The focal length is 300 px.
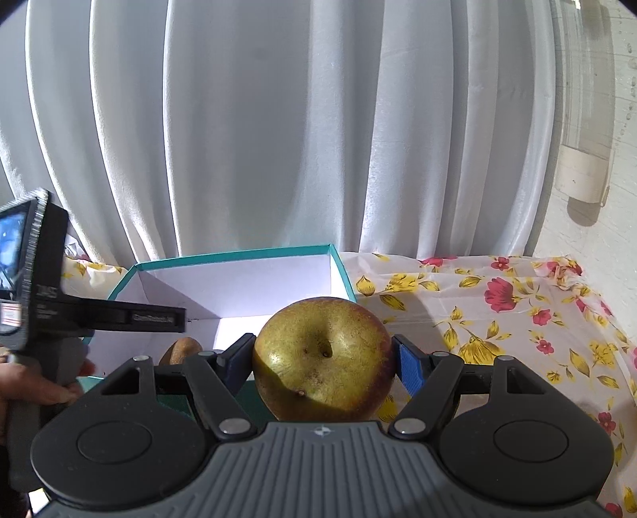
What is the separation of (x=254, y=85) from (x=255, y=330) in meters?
0.368

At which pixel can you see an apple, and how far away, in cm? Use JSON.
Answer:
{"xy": [323, 358], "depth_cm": 11.1}

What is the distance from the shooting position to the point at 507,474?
0.118ft

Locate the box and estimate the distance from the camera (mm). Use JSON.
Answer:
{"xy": [239, 255], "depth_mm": 377}

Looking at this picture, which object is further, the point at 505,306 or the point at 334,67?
the point at 505,306

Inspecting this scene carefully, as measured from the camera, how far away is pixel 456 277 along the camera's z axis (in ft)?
1.537

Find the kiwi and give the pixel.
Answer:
[181,351]

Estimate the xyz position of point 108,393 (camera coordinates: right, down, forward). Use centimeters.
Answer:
(-6.0, 3.5, 6.2)

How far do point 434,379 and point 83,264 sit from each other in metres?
0.580

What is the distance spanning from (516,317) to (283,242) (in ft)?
1.404

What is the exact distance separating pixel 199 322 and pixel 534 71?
2.497ft

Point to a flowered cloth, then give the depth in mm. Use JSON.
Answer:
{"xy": [497, 302], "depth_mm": 428}

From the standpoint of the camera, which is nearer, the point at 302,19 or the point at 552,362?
the point at 552,362

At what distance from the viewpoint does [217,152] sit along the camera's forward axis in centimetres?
42.8

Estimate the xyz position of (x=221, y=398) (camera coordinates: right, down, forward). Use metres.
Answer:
(-0.025, 0.033, 0.067)

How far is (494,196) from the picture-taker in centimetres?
52.4

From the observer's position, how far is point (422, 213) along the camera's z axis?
51.5 cm

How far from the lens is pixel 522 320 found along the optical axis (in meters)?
0.385

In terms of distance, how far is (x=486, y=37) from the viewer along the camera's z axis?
325mm

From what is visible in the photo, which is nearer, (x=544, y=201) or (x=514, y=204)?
(x=544, y=201)

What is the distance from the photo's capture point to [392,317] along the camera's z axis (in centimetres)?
41.6
